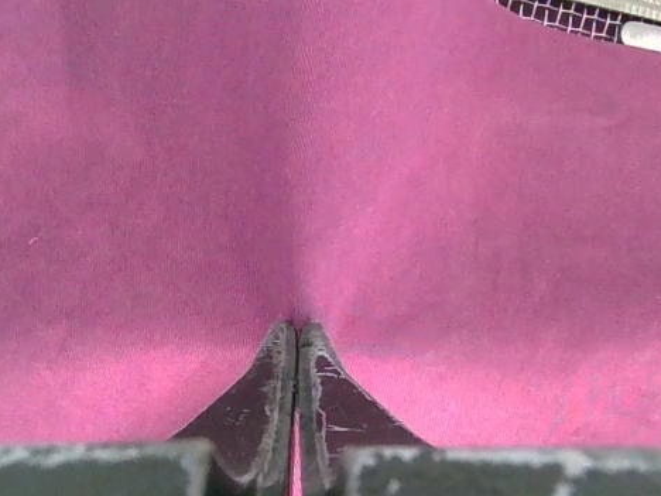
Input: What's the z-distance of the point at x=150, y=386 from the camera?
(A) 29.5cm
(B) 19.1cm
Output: (B) 19.1cm
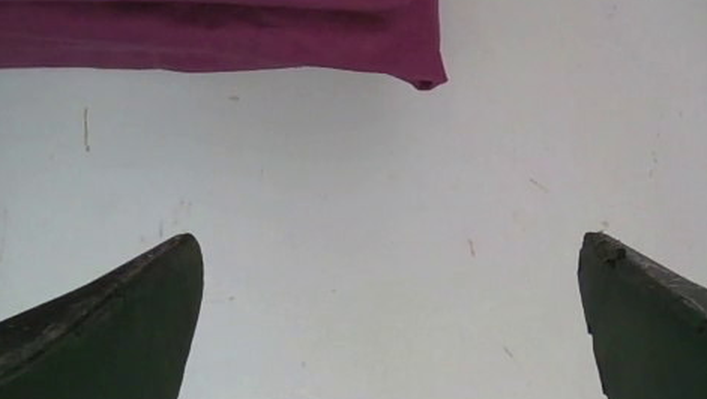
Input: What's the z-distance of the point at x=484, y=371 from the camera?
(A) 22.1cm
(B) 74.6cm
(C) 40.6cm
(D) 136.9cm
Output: (C) 40.6cm
